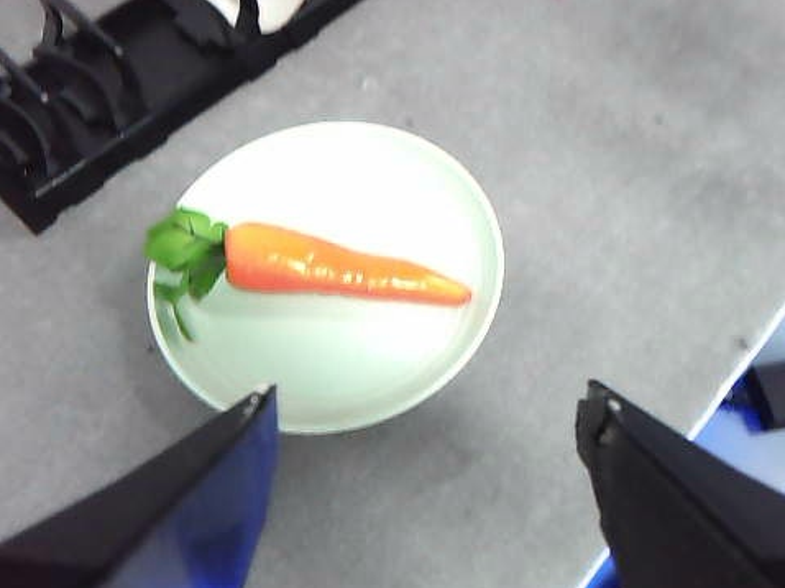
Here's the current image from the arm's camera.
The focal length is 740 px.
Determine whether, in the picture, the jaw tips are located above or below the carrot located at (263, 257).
below
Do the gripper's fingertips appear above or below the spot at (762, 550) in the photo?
above
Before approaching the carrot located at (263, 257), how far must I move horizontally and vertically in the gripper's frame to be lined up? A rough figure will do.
97mm to the left and 79mm down
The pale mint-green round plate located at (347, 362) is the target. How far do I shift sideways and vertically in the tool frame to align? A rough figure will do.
48mm to the left and 130mm down
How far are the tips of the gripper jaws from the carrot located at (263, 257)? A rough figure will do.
approx. 321mm
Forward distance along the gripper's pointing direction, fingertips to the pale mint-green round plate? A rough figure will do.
approx. 266mm
